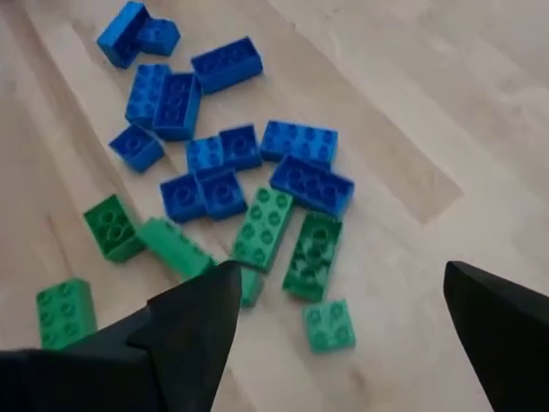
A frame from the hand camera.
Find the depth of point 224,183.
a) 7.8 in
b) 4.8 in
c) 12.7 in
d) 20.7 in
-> c
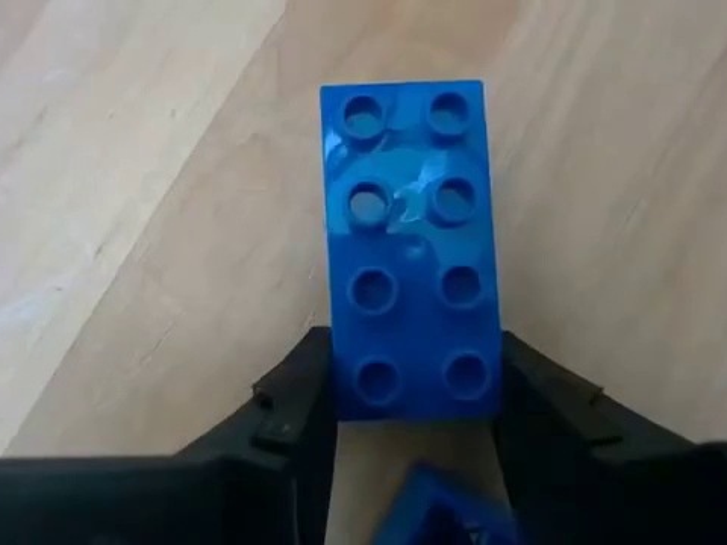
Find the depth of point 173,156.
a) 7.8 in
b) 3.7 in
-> b
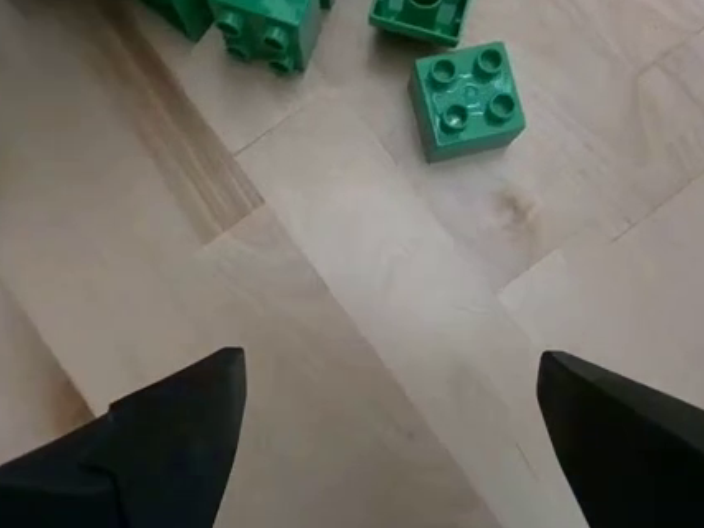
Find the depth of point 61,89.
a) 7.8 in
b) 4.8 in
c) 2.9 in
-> a
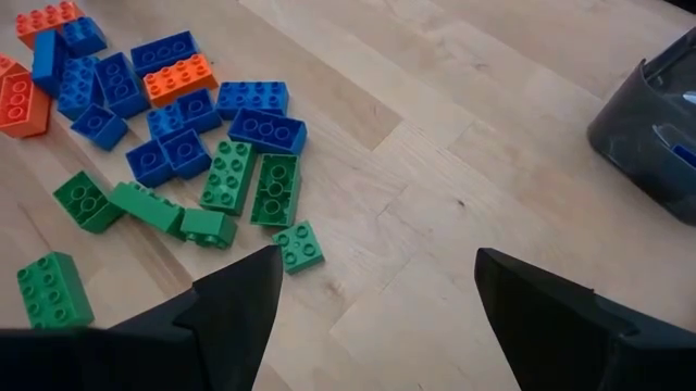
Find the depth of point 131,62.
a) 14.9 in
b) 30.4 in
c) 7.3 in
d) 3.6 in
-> a
